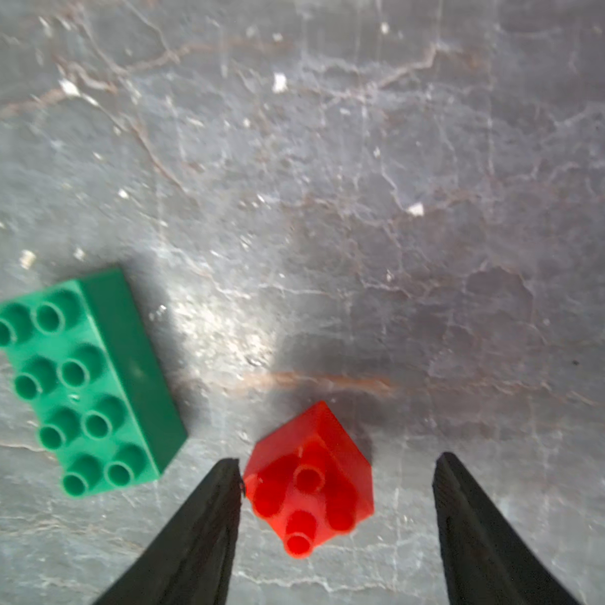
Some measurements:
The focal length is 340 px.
- how far is the small red brick at pixel x=310, y=482 from the dark green brick at pixel x=87, y=382 in real life
(in millimeters)
- Roughly 70 mm
- What is the true length of the dark green brick at pixel x=87, y=382, not its size in pixels in millimeters?
- Roughly 61 mm
- Quick one: depth of the dark green brick at pixel x=87, y=382 in millimeters?
- Roughly 98 mm
